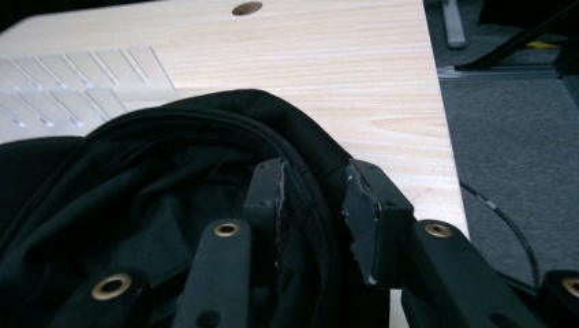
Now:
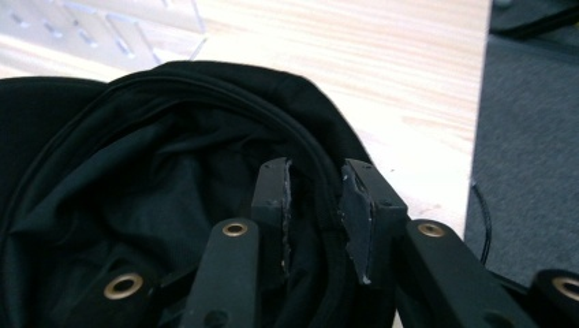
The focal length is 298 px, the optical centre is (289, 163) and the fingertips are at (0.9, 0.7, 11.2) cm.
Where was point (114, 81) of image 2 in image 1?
[89, 134]
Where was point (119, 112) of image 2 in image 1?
[96, 163]
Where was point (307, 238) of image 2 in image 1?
[293, 237]
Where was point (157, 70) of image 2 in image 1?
[128, 116]
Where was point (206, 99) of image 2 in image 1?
[176, 134]
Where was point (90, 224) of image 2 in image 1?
[67, 276]
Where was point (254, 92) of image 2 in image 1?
[213, 107]
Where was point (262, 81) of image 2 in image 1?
[220, 100]
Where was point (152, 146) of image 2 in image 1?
[130, 191]
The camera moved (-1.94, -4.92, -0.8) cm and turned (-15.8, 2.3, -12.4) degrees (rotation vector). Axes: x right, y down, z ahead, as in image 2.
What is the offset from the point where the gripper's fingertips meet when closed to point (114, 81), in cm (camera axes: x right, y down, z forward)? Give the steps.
Same point in image 1: (89, 134)
Lens distortion: small
Corrected for the turn = (89, 134) rotated by (15.8, -2.3, 12.4) degrees = (73, -6)
Parallax in y = -6 − 81 = -87 px
Pixels from centre = -6 − 163 = -169 px
Depth = (focal length × move down − pixels from centre × move ahead) / parallax = (298 × (-4.92) − (-169) × (-0.8)) / (-87) = (-1466.16 − 135.2) / (-87) = -1601.36 / (-87) = 18.4 cm
Right of the camera = (x − centre x) × depth / focal length = (114 − 289) × 18.4 / 298 = -10.8 cm
Down from the camera = (y − centre y) × depth / focal length = (81 − 163) × 18.4 / 298 = -5.1 cm
From the fingertips = (right, down, depth) − fingertips = (-10.8, -5.1, 18.4) − (0.9, 0.7, 11.2) = (-11.7, -5.8, 7.2) cm
Between the fingers? no
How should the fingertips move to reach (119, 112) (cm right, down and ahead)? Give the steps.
Same point in image 1: (96, 163)
Lens distortion: small
Corrected for the turn = (96, 163) rotated by (15.8, -2.3, 12.4) degrees = (80, 30)
Parallax in y = 30 − 112 = -82 px
Pixels from centre = 30 − 163 = -133 px
Depth = (focal length × move down − pixels from centre × move ahead) / parallax = (298 × (-4.92) − (-133) × (-0.8)) / (-82) = (-1466.16 − 106.4) / (-82) = -1572.56 / (-82) = 19.2 cm
Right of the camera = (x − centre x) × depth / focal length = (119 − 289) × 19.2 / 298 = -11.0 cm
Down from the camera = (y − centre y) × depth / focal length = (112 − 163) × 19.2 / 298 = -3.3 cm
From the fingertips = (right, down, depth) − fingertips = (-11.0, -3.3, 19.2) − (0.9, 0.7, 11.2) = (-11.9, -4.0, 8.0) cm
Between the fingers? no
